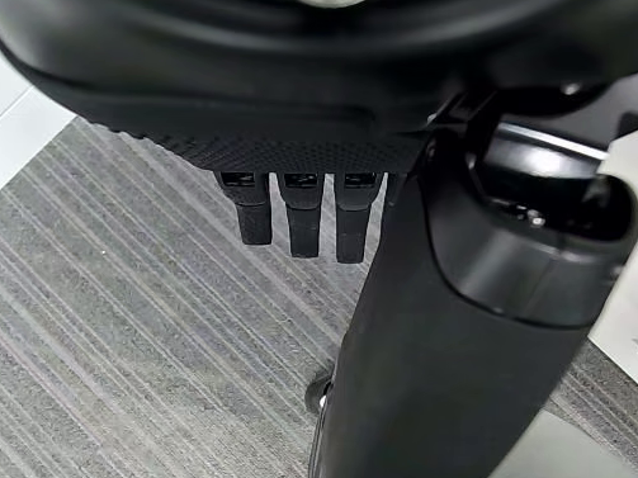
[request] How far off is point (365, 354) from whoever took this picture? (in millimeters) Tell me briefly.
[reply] Approximately 63 mm.
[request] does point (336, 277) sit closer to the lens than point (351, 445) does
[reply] Nope.
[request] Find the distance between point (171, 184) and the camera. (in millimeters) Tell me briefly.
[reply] The camera is 618 mm from point (171, 184).
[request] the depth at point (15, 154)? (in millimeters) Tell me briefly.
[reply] The camera is 629 mm from point (15, 154).
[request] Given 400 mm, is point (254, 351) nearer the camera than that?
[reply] Nope.
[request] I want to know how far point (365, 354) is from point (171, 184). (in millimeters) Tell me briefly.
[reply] Roughly 613 mm in a straight line.
